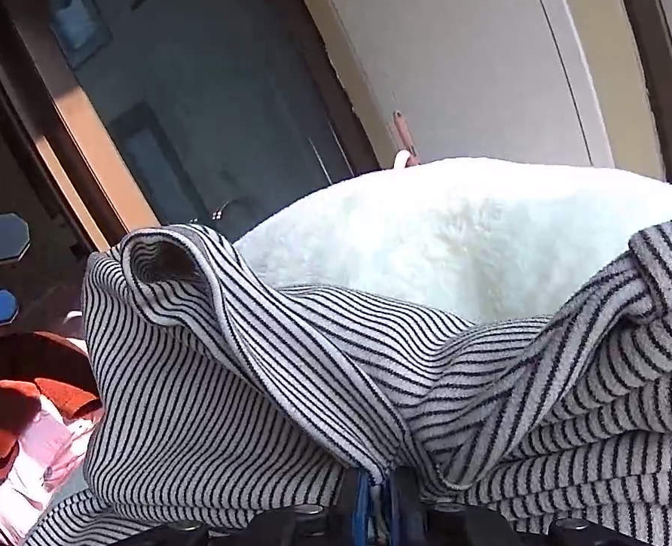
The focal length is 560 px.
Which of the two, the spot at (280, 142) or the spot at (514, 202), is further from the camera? Probably the spot at (280, 142).
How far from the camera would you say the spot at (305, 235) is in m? The camera is 0.267 m from the spot at (305, 235).
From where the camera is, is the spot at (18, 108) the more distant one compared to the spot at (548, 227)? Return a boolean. True
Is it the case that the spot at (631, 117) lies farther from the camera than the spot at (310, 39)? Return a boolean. False
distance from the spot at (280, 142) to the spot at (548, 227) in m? Close to 1.621 m.
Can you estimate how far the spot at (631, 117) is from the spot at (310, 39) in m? Just about 0.933 m.
